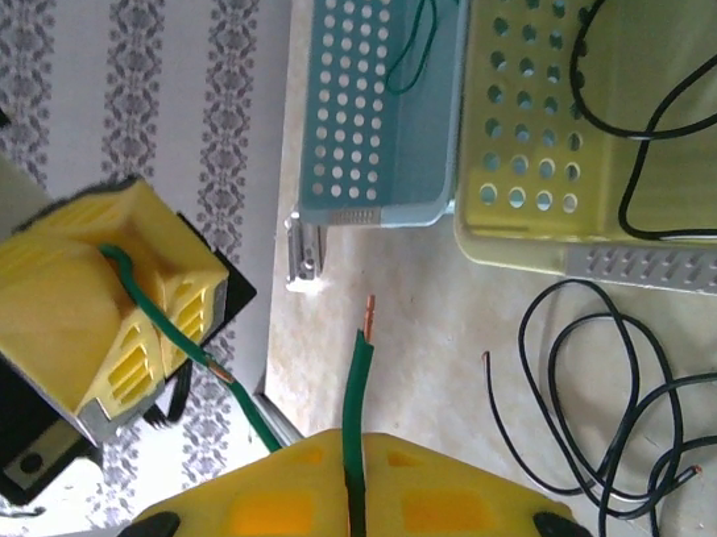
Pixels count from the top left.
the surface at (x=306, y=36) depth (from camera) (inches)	26.4
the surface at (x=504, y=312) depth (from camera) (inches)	12.5
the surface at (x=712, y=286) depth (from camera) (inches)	5.1
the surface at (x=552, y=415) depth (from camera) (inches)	11.0
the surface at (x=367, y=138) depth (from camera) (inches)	16.7
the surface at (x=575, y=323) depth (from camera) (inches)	10.5
